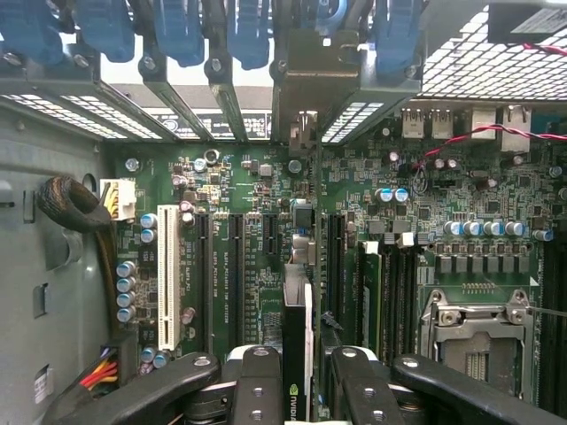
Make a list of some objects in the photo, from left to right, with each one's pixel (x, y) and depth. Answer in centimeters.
1. black sleeved cable: [66, 201], 15.2 cm
2. black sleeved cable: [75, 396], 16.4 cm
3. green RAM module: [370, 262], 20.4 cm
4. green motherboard: [439, 257], 22.3 cm

